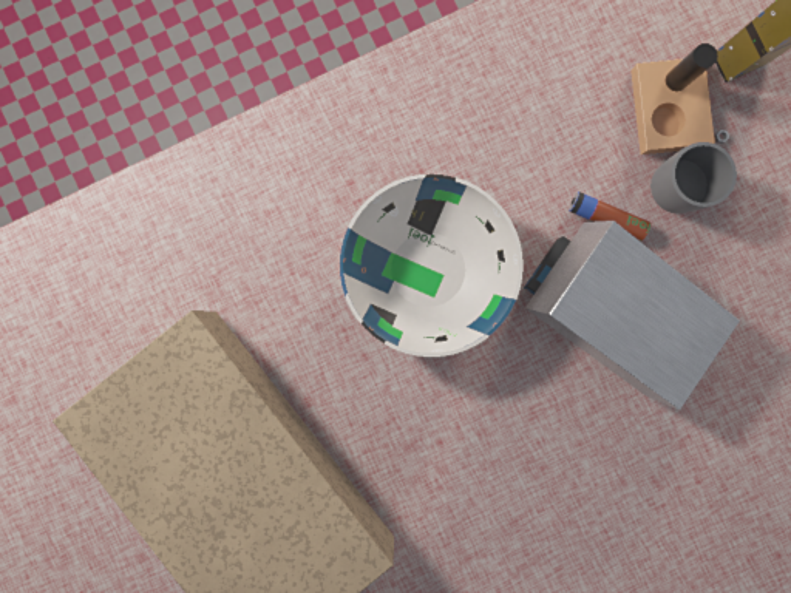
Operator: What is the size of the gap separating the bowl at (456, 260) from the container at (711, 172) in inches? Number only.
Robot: 5.1
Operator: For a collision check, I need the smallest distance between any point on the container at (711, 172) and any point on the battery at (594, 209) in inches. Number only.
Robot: 0.7
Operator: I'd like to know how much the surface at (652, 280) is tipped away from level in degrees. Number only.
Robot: 12
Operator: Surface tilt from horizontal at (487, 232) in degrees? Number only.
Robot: 49
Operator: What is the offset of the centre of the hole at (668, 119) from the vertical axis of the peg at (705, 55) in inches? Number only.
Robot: 1.3
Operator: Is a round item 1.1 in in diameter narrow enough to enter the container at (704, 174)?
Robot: Yep.
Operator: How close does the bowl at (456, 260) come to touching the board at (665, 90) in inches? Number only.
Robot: 5.5
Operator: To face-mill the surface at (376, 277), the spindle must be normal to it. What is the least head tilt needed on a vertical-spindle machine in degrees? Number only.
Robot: 39
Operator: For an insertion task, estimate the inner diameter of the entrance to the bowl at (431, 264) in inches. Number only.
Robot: 5.3
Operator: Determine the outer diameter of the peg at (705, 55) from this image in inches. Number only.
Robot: 0.7
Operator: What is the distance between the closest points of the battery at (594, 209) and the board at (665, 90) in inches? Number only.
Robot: 2.1
